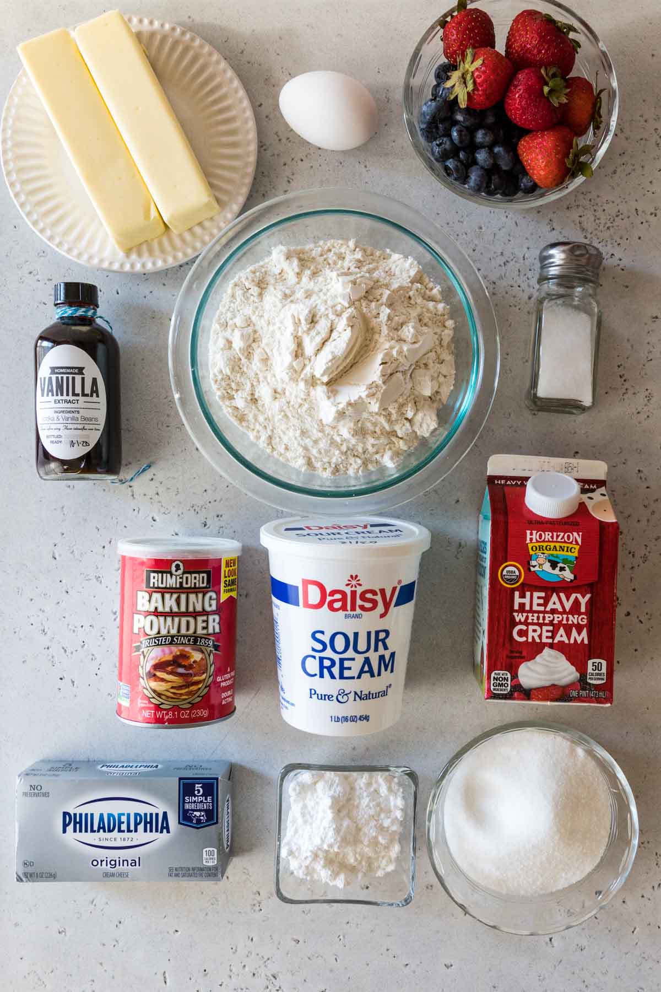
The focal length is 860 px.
1. Tell me the distance between the sour cream container @ (343, 618) and the heavy whipping cream carton @ (546, 581). In mm, please.
110
2. What's the depth to the cream cheese box? In mm, please.
486
3. Tell me if the sour cream container is nearer to the camera than 1000mm. (Y/N)
Y.
4. Tell me the distance from the viewpoint to the stick of butter @ (91, 139). In mm, please.
482
5. From the camera, how far is the two sticks of butter @ (119, 129)? In mm, please.
484
